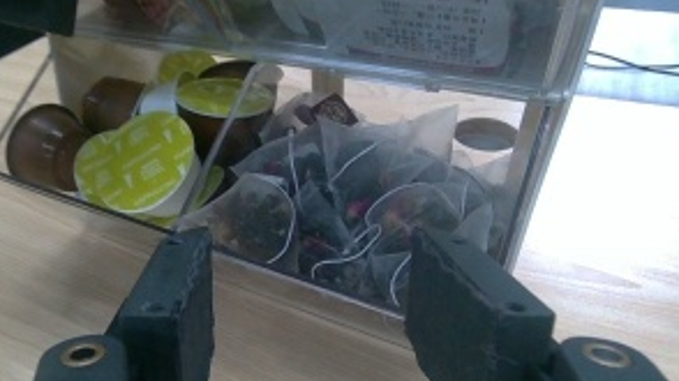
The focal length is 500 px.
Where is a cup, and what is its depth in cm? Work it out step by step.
Location: (47, 137)
Endpoints: (36, 184), (57, 103)
Span in pixels = √((57 − 36)² + (184 − 103)²) = 84 px
True span ≈ 4.8 cm
Depth = focal length × true span / span in pixels = 500 × 4.8 / 84 = 28.6 cm
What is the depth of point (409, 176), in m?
0.232
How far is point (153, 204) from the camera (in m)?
0.223
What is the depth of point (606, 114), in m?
0.396
